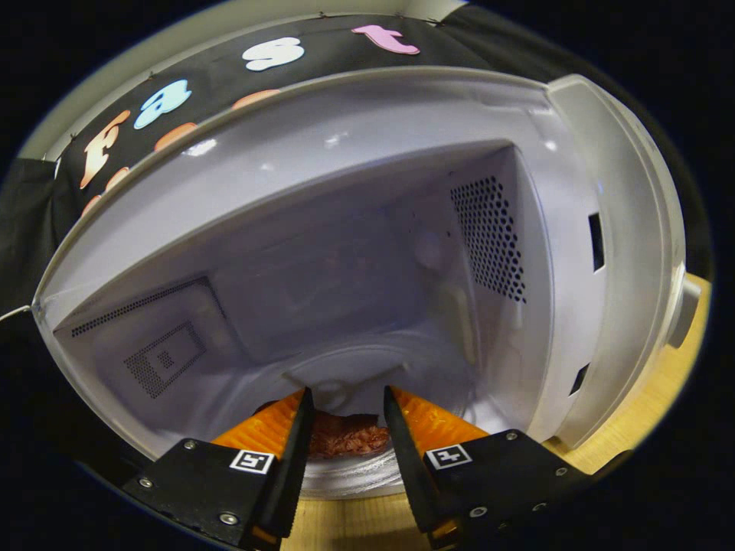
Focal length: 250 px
<question>Give me the range from the camera to the surface at (x=541, y=348). [cm] Answer in a sentence.</question>
<answer>In camera coordinates, the surface at (x=541, y=348) has a depth of 8.5 cm.</answer>
<question>Estimate the true distance between the surface at (x=292, y=386) and the surface at (x=203, y=388). [cm] Answer in a sentence.</question>
<answer>The surface at (x=292, y=386) and the surface at (x=203, y=388) sit about 12.1 cm from each other.</answer>
<question>Is the surface at (x=546, y=305) set back farther from the camera than the surface at (x=228, y=409)?</question>
<answer>no</answer>
<question>Given the surface at (x=203, y=388) and the surface at (x=240, y=135), return the one farther from the camera. Answer in a sentence.</question>
<answer>Comparing how far the surface at (x=203, y=388) and the surface at (x=240, y=135) are from the camera, the farther is the surface at (x=203, y=388).</answer>
<question>So how far away from us is the surface at (x=292, y=386) in this picture? [cm] Answer in a sentence.</question>
<answer>From where the picture was taken, the surface at (x=292, y=386) is about 25.2 cm away.</answer>
